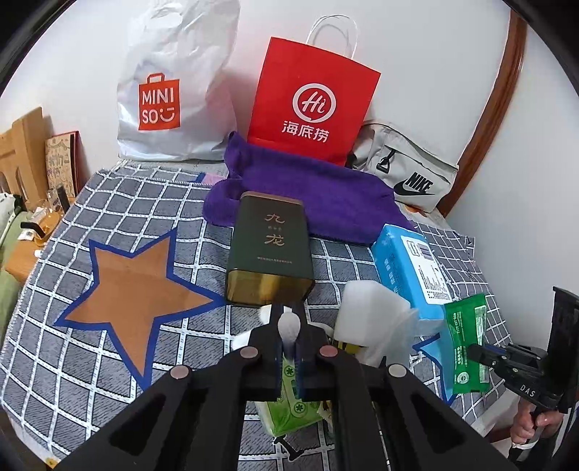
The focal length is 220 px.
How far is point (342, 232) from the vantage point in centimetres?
31.7

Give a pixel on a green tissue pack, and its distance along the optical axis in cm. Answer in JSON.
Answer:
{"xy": [290, 409], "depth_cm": 14.1}

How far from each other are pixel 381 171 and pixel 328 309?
14.96 inches

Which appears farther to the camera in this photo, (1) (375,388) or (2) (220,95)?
(2) (220,95)

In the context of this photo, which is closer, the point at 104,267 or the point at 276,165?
the point at 104,267

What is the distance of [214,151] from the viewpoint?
0.375 metres

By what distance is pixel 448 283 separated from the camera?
0.334m

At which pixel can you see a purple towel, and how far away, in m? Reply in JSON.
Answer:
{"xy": [318, 203], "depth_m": 0.388}

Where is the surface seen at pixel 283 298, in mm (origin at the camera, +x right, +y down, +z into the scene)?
(-3, 46, 218)

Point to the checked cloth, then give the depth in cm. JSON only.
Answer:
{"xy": [119, 214], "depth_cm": 25.5}

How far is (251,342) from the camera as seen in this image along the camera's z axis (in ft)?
0.287

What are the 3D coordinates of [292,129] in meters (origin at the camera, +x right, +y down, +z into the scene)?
(0.013, -0.249, 0.403)

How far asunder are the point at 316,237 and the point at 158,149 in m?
0.331

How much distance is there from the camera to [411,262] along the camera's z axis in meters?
0.261

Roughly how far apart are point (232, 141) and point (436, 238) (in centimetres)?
51.6

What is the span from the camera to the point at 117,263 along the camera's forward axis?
0.205m

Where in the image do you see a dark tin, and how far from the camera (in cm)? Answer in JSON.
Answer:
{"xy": [270, 246], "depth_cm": 20.6}

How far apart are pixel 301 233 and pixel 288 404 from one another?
163mm

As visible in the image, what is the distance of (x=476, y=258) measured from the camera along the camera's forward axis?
21.51 inches

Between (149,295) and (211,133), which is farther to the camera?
(211,133)

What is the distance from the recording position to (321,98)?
1.162 feet

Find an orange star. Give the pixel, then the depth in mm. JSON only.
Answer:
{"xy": [134, 297], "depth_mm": 190}

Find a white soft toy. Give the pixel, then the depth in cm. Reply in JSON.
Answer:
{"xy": [288, 323], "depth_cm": 9.7}
